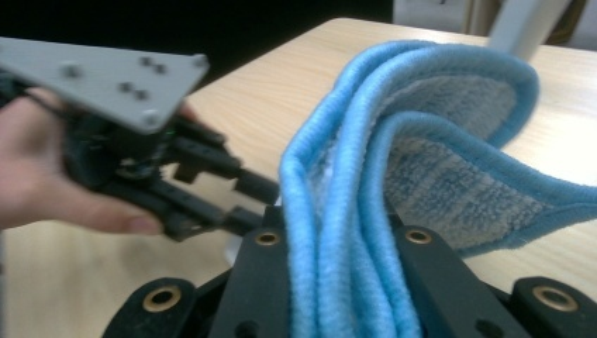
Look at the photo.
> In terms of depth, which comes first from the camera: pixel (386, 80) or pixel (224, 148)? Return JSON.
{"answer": "pixel (386, 80)"}
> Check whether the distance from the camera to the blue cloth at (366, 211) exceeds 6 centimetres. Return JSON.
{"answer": true}
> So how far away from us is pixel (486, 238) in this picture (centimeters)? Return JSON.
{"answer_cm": 12.4}
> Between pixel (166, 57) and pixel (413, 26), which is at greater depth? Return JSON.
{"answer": "pixel (413, 26)"}
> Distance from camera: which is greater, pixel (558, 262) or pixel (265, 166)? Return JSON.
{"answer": "pixel (265, 166)"}
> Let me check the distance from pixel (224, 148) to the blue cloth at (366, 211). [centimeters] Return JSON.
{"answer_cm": 17.1}
